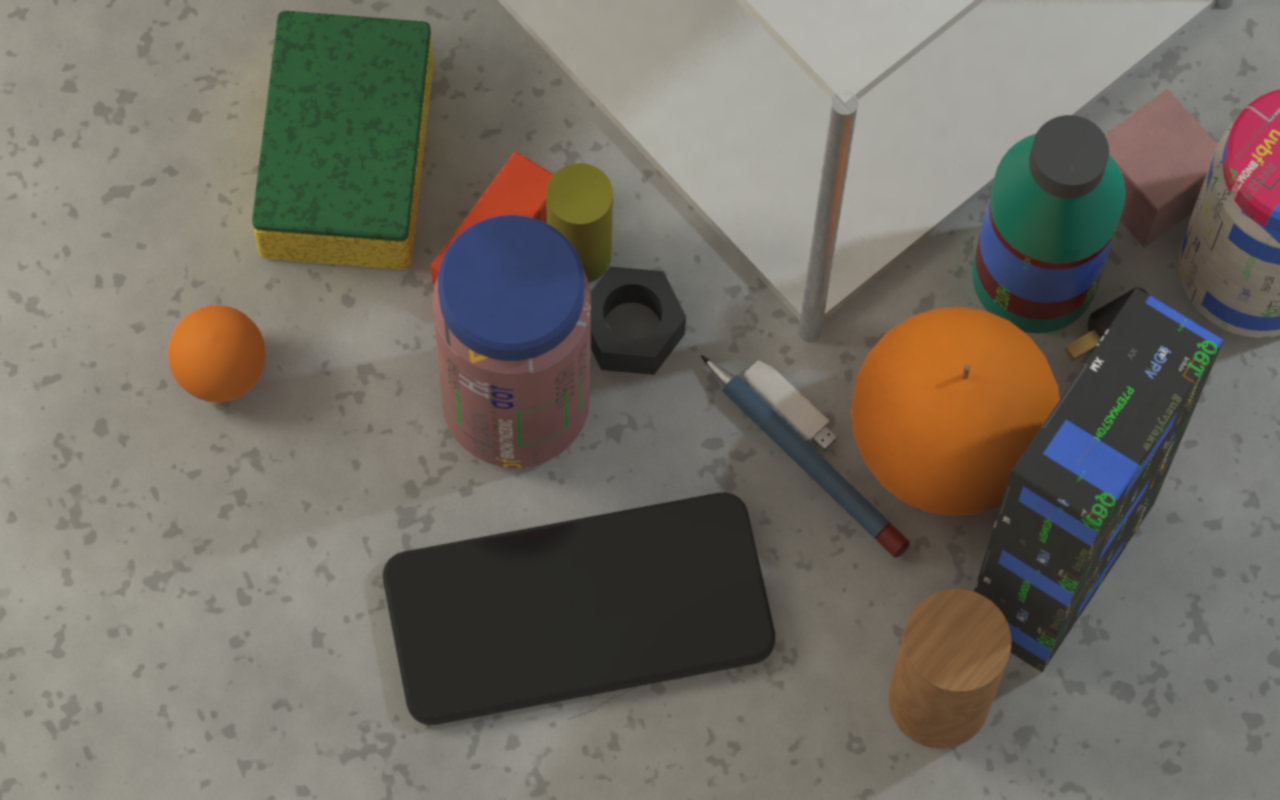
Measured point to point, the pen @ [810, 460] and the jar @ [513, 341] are 0.6 feet apart.
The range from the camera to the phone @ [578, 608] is 5.1 feet.
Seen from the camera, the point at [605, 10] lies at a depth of 5.4 feet.
